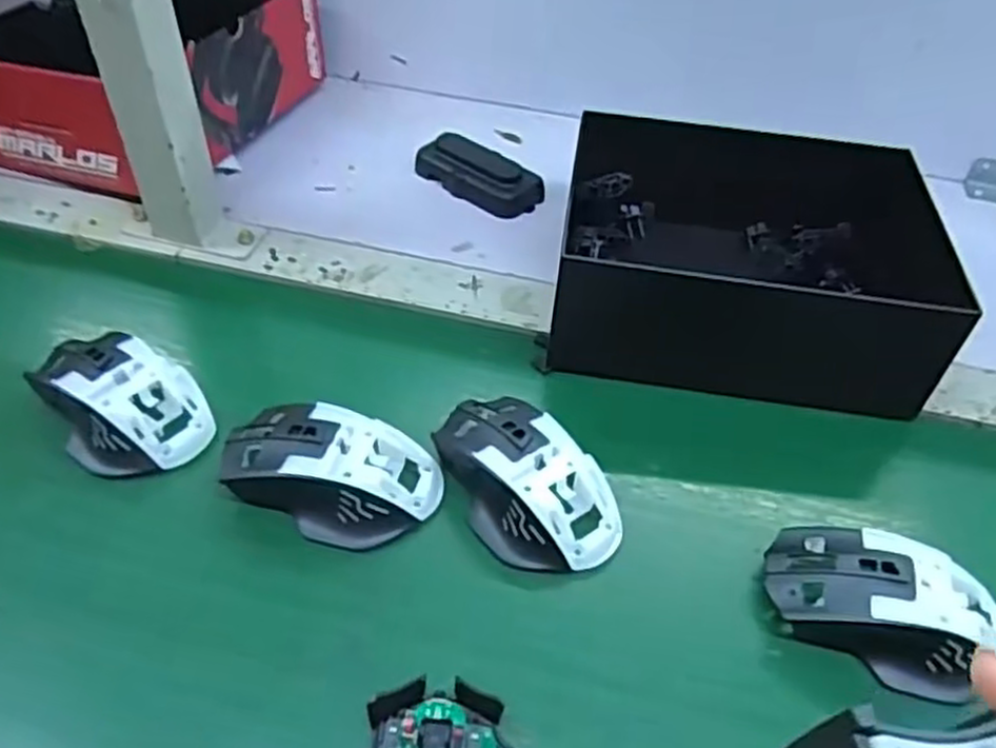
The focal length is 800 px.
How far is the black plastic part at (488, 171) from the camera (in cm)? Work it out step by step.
Endpoints: (420, 147), (537, 205)
Real span ≈ 10.4 cm
Span in the image = √((537 - 420)² + (205 - 147)²) = 131 px
Depth = focal length · real span / span in the image = 800 · 10.4 / 131 = 63.5 cm
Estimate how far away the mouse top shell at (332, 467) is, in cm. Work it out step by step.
Endpoints: (227, 437), (436, 511)
Real span ≈ 11.6 cm
Span in the image = √((436 - 227)² + (511 - 437)²) = 222 px
Depth = focal length · real span / span in the image = 800 · 11.6 / 222 = 41.8 cm
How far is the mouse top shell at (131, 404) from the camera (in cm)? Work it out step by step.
Endpoints: (80, 339), (158, 473)
Real span ≈ 8.6 cm
Span in the image = √((158 - 80)² + (473 - 339)²) = 155 px
Depth = focal length · real span / span in the image = 800 · 8.6 / 155 = 44.4 cm
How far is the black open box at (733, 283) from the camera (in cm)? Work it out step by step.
Endpoints: (562, 245), (980, 305)
Real span ≈ 28.4 cm
Span in the image = √((980 - 562)² + (305 - 245)²) = 422 px
Depth = focal length · real span / span in the image = 800 · 28.4 / 422 = 53.8 cm
